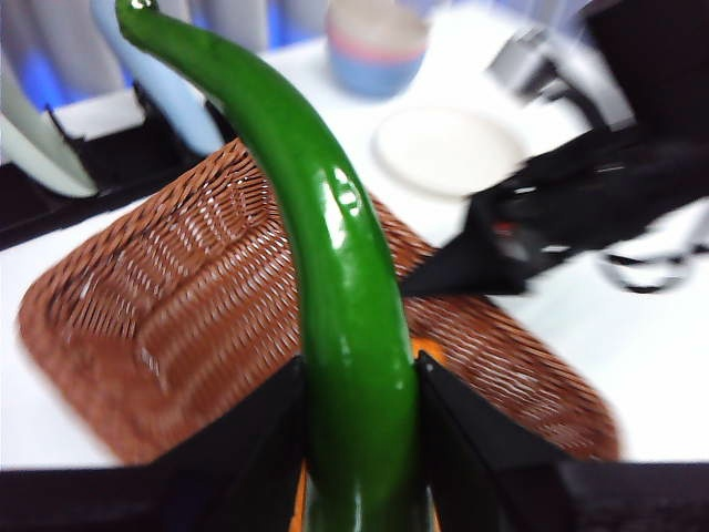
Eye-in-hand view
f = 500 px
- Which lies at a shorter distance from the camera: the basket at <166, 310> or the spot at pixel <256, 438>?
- the spot at pixel <256, 438>
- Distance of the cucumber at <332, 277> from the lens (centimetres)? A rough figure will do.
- 11 cm
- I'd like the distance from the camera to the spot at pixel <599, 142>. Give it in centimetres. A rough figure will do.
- 27 cm
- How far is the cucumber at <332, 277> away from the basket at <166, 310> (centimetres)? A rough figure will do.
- 33 cm
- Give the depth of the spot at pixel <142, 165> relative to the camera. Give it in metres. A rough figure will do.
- 0.59 m
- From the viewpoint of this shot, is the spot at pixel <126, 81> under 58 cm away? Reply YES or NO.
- NO
